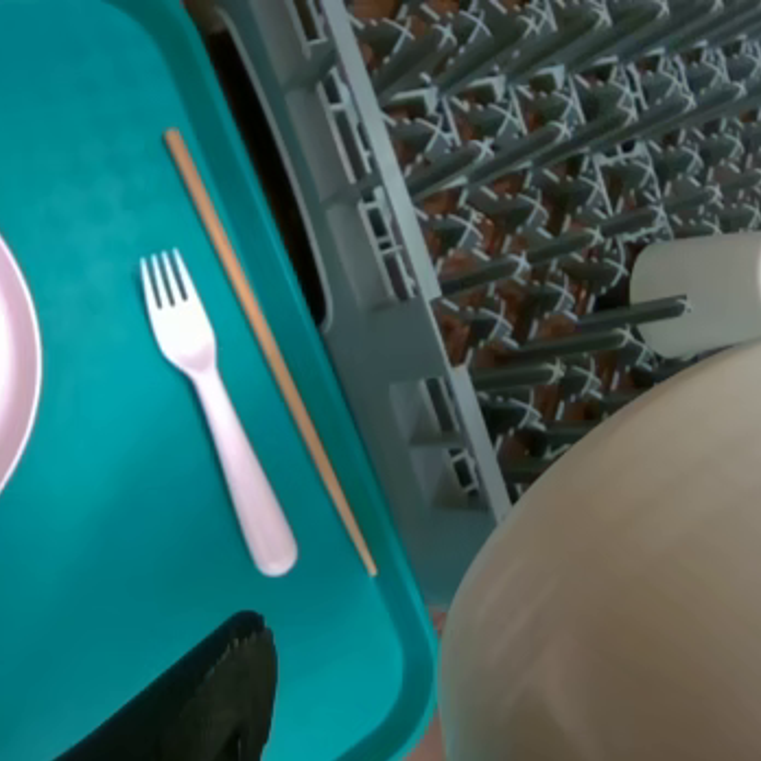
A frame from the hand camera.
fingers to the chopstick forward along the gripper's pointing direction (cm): 27.7
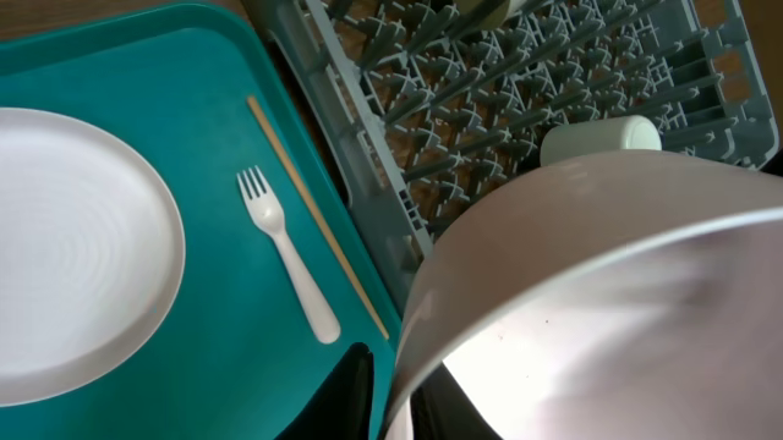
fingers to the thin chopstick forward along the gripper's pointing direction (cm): 26.1
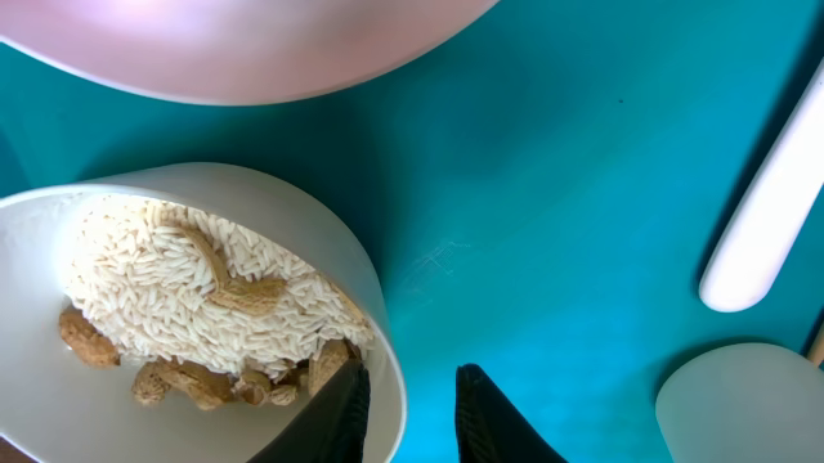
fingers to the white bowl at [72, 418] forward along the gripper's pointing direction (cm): 2.0
